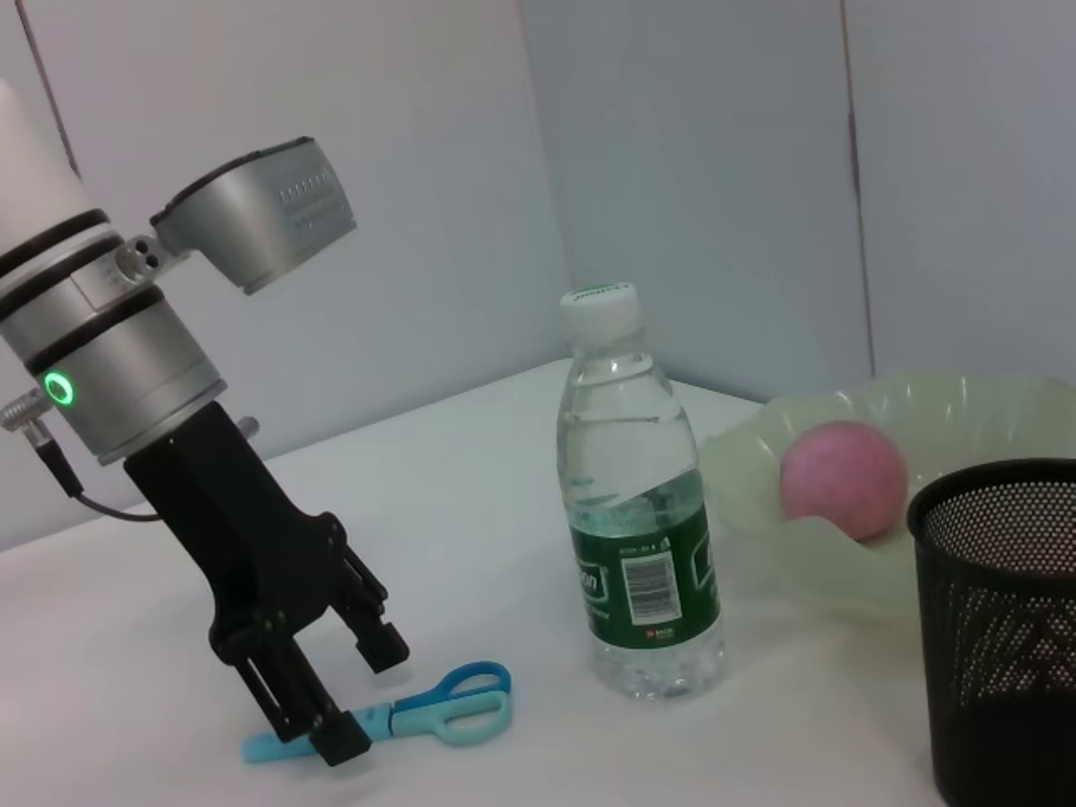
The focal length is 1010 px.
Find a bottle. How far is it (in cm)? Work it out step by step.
Pixel: (626, 441)
Edge pixels: (601, 286), (663, 697)
Size in pixels = sqrt((663 - 601)^2 + (697 - 286)^2) = 416 px
True size ≈ 17.9 cm
Depth = focal length * true size / size in pixels = 1010 * 17.9 / 416 = 43.5 cm
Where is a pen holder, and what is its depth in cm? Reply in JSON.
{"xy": [992, 525], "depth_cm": 36.6}
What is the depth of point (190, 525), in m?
0.403
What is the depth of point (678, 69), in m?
0.736
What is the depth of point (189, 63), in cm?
77.7
